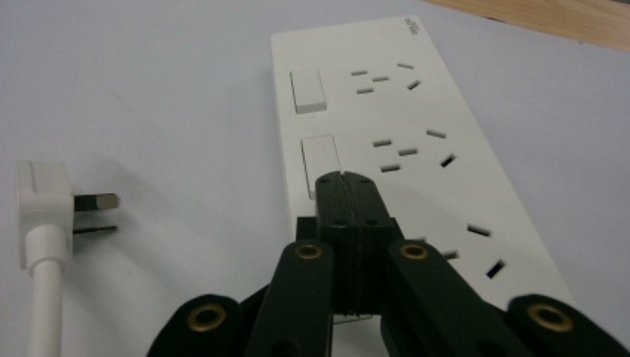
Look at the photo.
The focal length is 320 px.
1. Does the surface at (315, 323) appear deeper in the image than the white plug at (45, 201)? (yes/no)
No
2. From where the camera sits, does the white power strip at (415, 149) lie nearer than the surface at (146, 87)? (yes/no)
Yes
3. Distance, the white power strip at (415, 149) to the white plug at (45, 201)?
They're about 5.5in apart.
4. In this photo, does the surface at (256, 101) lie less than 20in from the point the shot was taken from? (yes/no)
Yes
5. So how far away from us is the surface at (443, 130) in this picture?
5.3in from the camera.
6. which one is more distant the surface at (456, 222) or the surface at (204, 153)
The surface at (204, 153) is further away.
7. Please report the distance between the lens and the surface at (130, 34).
Estimated at 8.9in.
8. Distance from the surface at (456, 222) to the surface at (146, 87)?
The distance is about 7.4in.
